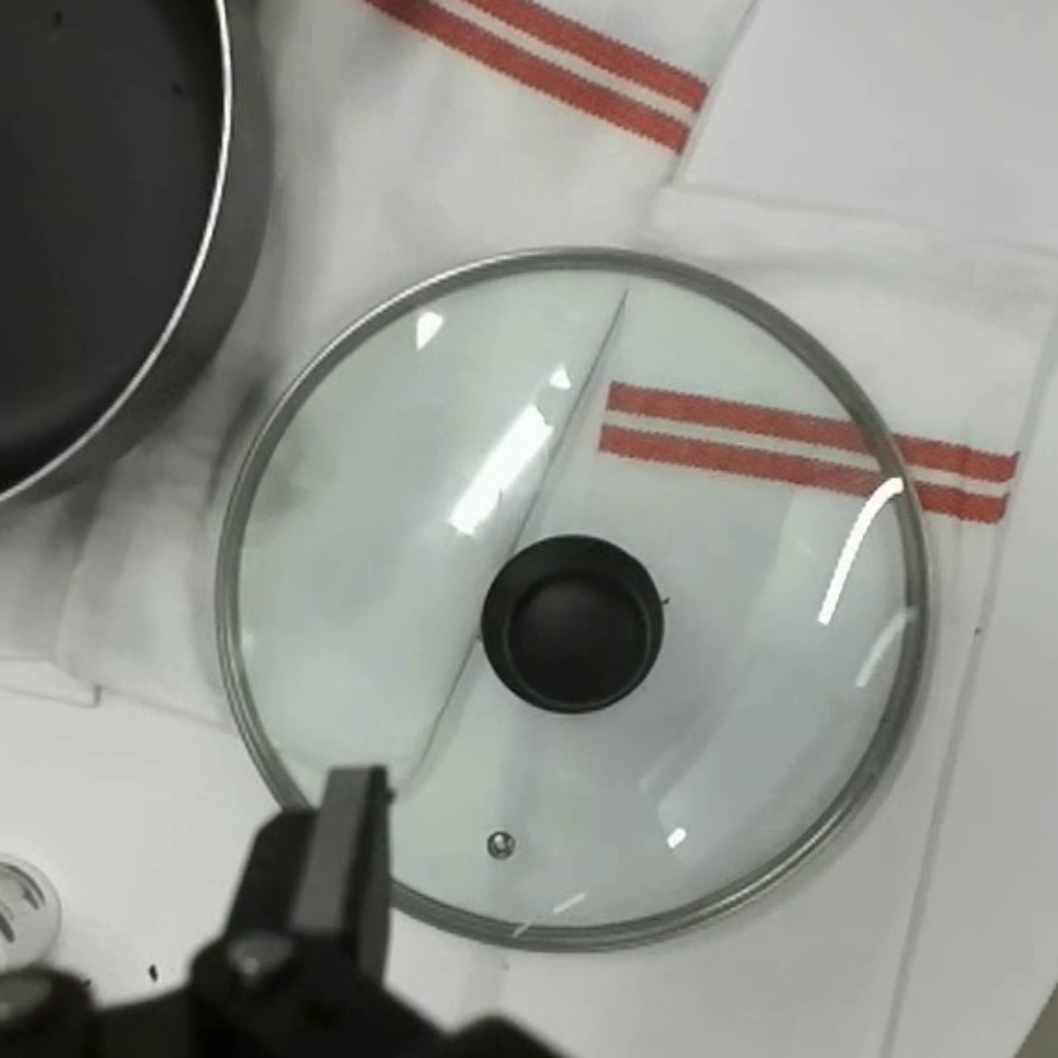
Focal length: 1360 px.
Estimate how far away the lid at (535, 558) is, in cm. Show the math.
True span ≈ 24.9 cm
Opposite edges: (319, 357), (831, 833)
Span in the image = √((831 - 319)² + (833 - 357)²) = 699 px
Depth = focal length · true span / span in the image = 1360 · 24.9 / 699 = 48.4 cm
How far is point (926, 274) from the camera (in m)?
0.46
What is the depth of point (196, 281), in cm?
37.2
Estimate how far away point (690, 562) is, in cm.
48.3
